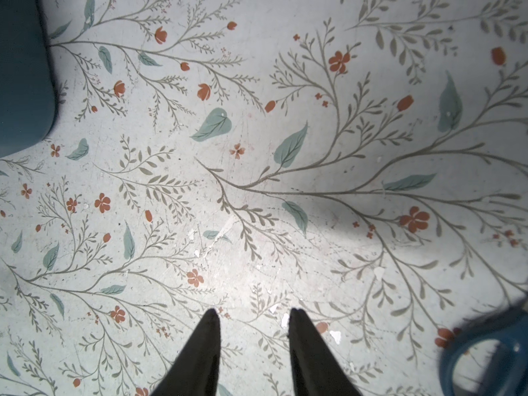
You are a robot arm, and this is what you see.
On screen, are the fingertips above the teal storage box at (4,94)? No
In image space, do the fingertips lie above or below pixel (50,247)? Below
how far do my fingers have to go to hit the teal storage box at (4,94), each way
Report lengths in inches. Left by 7.2 inches, up by 3.0 inches, forward by 4.2 inches
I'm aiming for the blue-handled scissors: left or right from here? Right
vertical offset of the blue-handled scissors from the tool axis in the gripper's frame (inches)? Down by 1.8 inches
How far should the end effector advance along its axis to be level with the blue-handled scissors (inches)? 0.5 inches
